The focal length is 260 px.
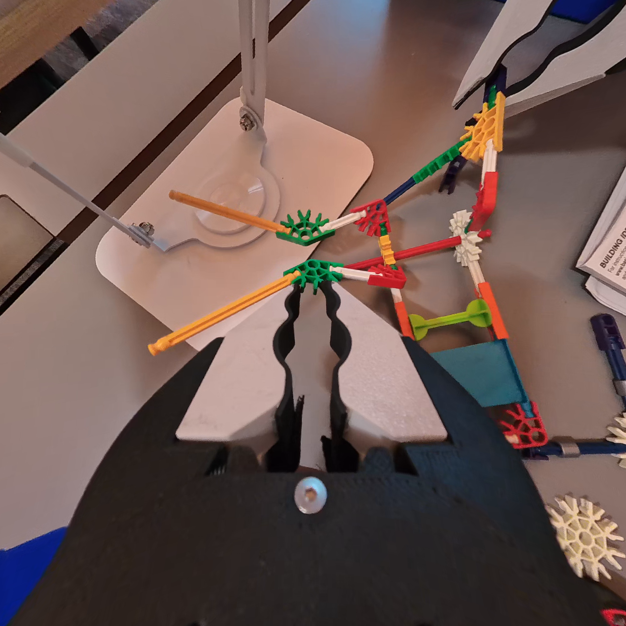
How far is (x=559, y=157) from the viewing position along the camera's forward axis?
0.21m

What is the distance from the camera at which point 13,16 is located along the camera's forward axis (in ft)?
0.22

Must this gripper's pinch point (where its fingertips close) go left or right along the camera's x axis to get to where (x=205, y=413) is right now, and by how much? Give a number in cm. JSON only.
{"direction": "left", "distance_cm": 2.8}

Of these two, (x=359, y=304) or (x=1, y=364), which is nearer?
(x=359, y=304)

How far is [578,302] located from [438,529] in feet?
0.72

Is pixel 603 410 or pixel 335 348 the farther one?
pixel 603 410

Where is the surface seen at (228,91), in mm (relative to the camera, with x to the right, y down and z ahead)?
(-88, -230, 273)

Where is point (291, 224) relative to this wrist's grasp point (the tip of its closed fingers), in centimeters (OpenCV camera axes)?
(-1.4, -4.1, 1.6)

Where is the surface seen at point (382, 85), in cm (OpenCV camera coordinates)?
(6.7, -21.9, 25.3)

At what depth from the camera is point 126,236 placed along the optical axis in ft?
0.77

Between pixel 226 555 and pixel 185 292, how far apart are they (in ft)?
0.66

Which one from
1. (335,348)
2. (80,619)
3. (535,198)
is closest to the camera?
(80,619)

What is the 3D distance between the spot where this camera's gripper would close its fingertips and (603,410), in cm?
19.7

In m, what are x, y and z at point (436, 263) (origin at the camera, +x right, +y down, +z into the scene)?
(0.094, -0.038, 0.201)

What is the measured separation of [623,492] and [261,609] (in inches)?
9.00

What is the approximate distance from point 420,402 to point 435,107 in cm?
28.4

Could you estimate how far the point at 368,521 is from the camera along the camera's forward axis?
0.150 feet

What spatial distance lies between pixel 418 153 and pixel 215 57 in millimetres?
251

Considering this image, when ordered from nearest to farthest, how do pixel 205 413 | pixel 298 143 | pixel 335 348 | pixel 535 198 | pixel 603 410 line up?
1. pixel 205 413
2. pixel 335 348
3. pixel 603 410
4. pixel 535 198
5. pixel 298 143

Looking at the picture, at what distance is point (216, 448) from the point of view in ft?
0.20

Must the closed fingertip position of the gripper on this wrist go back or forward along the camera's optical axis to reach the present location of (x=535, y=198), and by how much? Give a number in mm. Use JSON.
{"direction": "forward", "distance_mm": 54}

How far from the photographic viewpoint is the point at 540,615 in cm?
3.7

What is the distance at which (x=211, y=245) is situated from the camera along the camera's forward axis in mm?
217

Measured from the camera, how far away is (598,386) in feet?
0.55

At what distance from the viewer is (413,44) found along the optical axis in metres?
0.26

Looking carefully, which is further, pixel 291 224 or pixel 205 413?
pixel 291 224

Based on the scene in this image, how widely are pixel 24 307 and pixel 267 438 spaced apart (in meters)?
0.29
